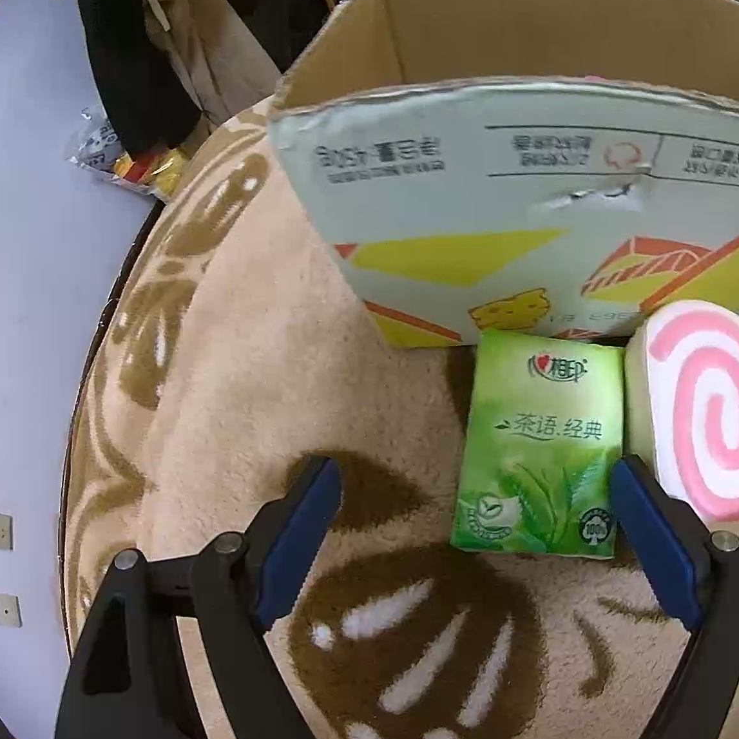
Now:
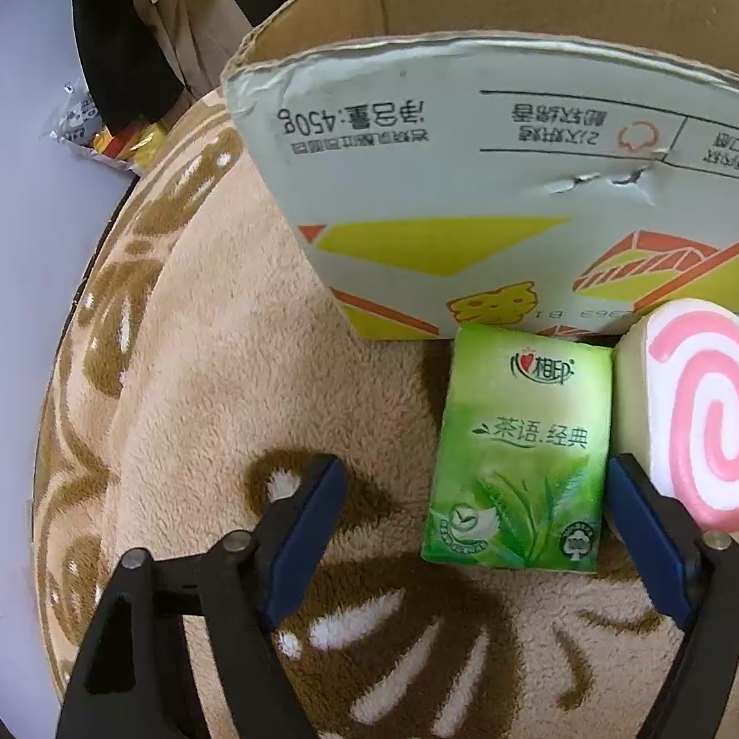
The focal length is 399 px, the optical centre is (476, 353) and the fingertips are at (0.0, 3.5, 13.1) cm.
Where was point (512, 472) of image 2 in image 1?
[532, 463]
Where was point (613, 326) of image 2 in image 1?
[621, 327]
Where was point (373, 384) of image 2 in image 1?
[402, 388]
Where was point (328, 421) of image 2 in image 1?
[361, 422]
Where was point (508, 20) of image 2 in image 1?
[511, 43]
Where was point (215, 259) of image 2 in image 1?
[249, 277]
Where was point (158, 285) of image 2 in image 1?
[193, 303]
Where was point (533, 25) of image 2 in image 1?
[535, 48]
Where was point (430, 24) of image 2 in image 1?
[438, 53]
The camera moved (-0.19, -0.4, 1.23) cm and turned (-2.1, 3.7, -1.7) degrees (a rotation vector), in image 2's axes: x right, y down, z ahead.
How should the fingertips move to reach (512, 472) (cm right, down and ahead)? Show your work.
In image 1: (532, 463)
Lens distortion: small
With the camera's turn undone = (532, 463) rotated by (2.1, -3.7, 1.7) degrees = (503, 448)
Disparity in y = 448 - 472 = -24 px
Pixels from centre = 448 - 353 = 95 px
Depth = (focal length * move down - pixels from centre * move ahead) / disparity = (399 * (-0.4) - 95 * 1.23) / (-24) = (-159.6 - 116.85) / (-24) = -276.45 / (-24) = 11.5 cm
Right of the camera = (x - centre x) * depth / focal length = (512 - 476) * 11.5 / 399 = 1.0 cm
Down from the camera = (y - centre y) * depth / focal length = (472 - 353) * 11.5 / 399 = 3.4 cm
From the fingertips = (right, down, depth) - fingertips = (1.0, 3.4, 11.5) - (0.0, 3.5, 13.1) = (1.0, -0.1, -1.6) cm
Between the fingers? yes
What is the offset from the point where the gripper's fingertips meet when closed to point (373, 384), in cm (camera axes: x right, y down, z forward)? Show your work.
In image 1: (402, 388)
Lens distortion: small
With the camera's turn undone = (402, 388) rotated by (2.1, -3.7, 1.7) degrees = (374, 371)
Disparity in y = 371 - 384 = -13 px
Pixels from centre = 371 - 353 = 18 px
Depth = (focal length * move down - pixels from centre * move ahead) / disparity = (399 * (-0.4) - 18 * 1.23) / (-13) = (-159.6 - 22.14) / (-13) = -181.74 / (-13) = 14.0 cm
Right of the camera = (x - centre x) * depth / focal length = (373 - 476) * 14.0 / 399 = -3.6 cm
Down from the camera = (y - centre y) * depth / focal length = (384 - 353) * 14.0 / 399 = 1.1 cm
From the fingertips = (right, down, depth) - fingertips = (-3.6, 1.1, 14.0) - (0.0, 3.5, 13.1) = (-3.6, -2.4, 0.9) cm
Between the fingers? no
